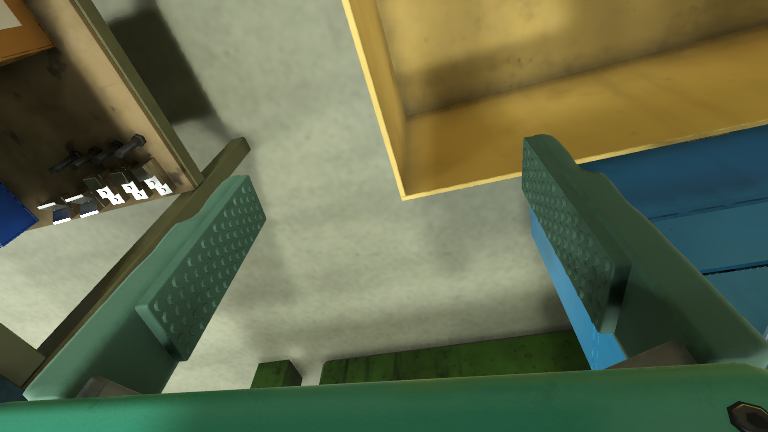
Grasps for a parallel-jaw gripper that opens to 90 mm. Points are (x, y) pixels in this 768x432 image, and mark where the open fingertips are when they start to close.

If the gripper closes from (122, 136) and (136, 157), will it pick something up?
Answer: Yes

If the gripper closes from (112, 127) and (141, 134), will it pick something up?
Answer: No

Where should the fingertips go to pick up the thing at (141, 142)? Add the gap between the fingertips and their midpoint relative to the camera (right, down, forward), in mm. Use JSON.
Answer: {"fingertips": [[114, 136], [144, 157]], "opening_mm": 61, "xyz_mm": [-501, -135, 727]}

